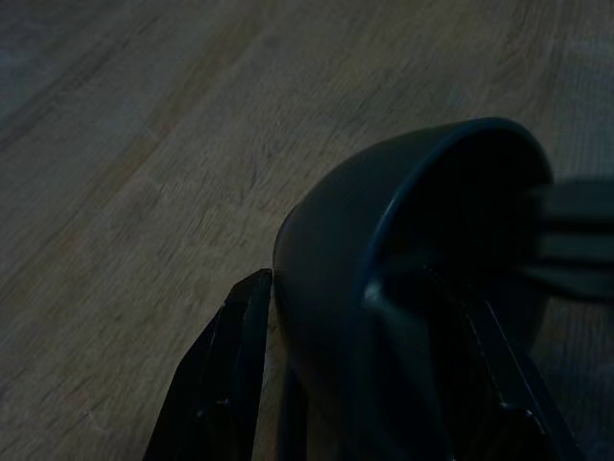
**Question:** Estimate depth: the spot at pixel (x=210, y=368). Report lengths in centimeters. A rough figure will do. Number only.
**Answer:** 7

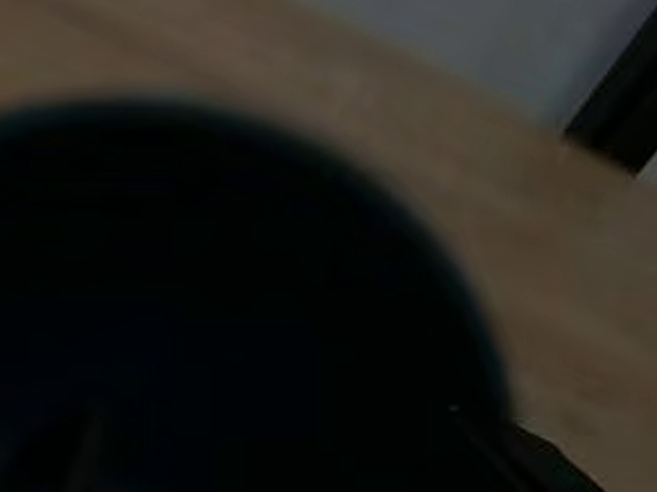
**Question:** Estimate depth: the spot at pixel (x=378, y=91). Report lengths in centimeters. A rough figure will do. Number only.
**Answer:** 41

